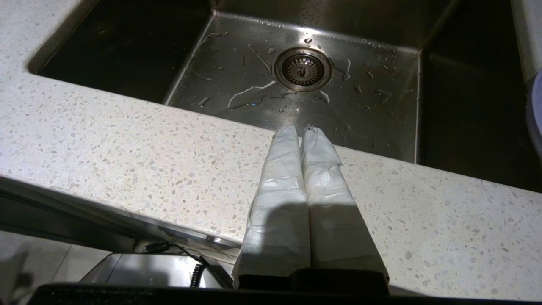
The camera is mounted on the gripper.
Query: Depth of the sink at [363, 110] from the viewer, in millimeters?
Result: 505 mm
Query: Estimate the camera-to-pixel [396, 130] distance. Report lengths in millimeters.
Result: 488 mm
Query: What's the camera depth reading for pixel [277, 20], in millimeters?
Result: 599 mm
